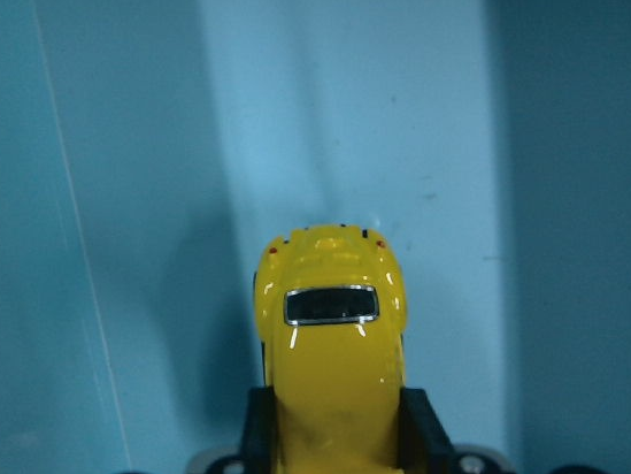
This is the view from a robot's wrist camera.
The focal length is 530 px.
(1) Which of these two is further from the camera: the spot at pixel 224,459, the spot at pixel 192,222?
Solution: the spot at pixel 192,222
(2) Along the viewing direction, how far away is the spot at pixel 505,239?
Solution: about 205 mm
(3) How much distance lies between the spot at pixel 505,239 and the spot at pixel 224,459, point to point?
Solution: about 137 mm
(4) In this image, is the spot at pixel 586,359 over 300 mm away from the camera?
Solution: no
